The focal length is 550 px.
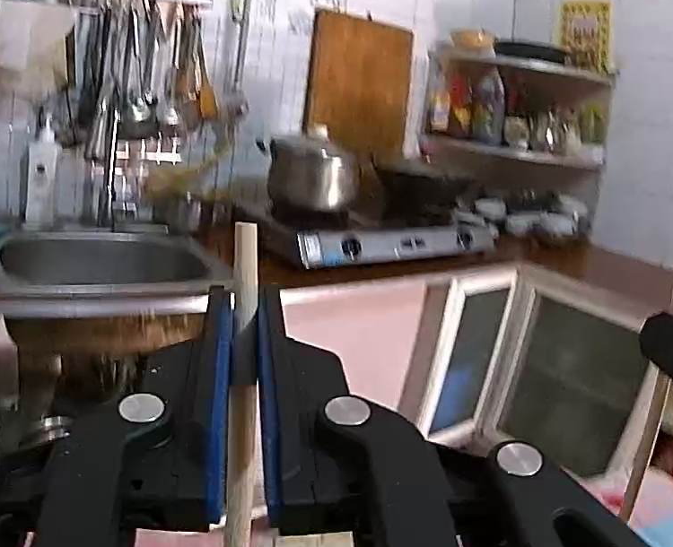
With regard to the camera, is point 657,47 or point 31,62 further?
point 657,47

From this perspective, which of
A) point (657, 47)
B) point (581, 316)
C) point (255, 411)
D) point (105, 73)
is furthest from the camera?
point (657, 47)

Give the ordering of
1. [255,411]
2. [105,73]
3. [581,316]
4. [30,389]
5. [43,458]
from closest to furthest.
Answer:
[43,458] → [255,411] → [105,73] → [30,389] → [581,316]

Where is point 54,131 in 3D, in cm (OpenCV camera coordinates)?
(-70.0, -34.0, 122.1)

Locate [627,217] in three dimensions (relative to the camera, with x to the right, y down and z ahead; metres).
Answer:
(1.109, -0.158, 1.893)

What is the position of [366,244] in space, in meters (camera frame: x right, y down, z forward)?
(0.072, -0.069, 1.328)

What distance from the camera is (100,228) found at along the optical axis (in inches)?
51.40

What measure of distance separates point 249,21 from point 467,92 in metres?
0.91

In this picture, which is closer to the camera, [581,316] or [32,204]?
[32,204]

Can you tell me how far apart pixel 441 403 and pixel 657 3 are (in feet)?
5.28

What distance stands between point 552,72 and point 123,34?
4.718 feet

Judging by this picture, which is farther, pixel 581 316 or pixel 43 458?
pixel 581 316

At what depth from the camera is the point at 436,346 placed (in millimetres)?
1534

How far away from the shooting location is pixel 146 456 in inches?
2.94

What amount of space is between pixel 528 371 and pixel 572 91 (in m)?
1.06

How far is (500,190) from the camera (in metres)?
2.25

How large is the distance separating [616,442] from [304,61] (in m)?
1.50

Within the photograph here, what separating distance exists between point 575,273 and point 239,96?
113.0 centimetres

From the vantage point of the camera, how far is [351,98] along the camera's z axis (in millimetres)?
1748

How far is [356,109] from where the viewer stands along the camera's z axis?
5.828 feet

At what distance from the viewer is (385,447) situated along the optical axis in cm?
7.7

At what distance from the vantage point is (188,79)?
1.37 m

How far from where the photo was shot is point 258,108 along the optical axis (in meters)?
1.57
